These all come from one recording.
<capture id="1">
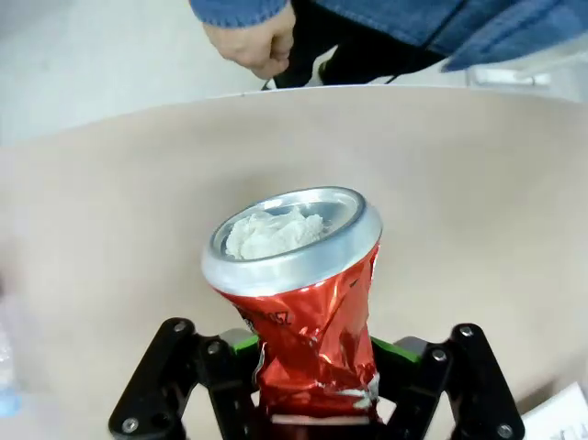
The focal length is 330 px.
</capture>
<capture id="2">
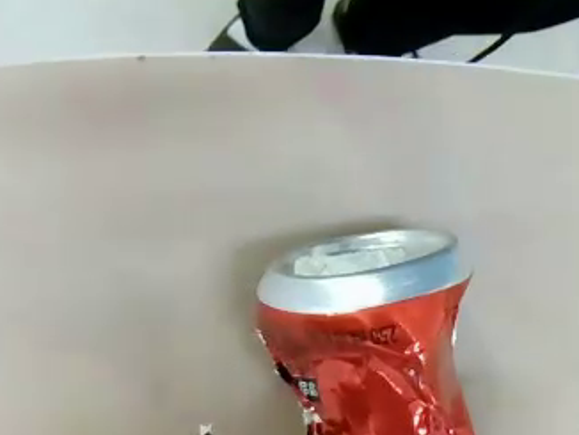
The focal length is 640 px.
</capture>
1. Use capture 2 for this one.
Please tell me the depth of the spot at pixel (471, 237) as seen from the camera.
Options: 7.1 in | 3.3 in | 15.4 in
7.1 in
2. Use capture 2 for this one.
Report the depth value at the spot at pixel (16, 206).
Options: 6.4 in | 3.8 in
6.4 in
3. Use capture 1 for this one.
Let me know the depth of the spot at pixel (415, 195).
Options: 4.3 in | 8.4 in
8.4 in
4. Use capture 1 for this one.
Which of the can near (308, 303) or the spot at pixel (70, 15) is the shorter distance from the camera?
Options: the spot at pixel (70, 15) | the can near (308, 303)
the can near (308, 303)
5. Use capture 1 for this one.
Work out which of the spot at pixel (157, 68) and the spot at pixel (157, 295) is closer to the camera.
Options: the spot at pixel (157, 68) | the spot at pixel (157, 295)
the spot at pixel (157, 295)
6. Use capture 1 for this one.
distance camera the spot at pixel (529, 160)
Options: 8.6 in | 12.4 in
8.6 in
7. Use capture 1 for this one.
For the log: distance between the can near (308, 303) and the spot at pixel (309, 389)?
1.1 in.
